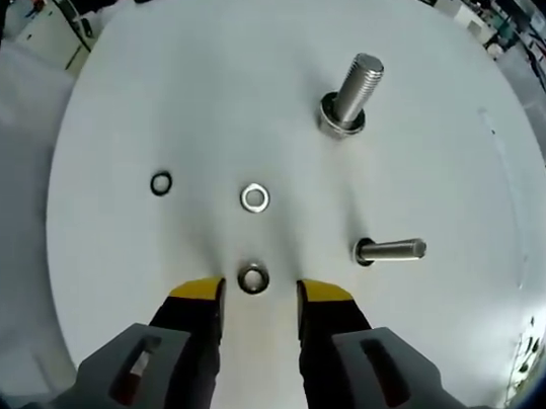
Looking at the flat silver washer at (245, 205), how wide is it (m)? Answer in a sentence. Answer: The flat silver washer at (245, 205) is roughly 0.019 m across.
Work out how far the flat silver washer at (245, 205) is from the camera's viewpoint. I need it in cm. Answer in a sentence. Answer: The flat silver washer at (245, 205) has a depth from the camera of 13.9 cm.
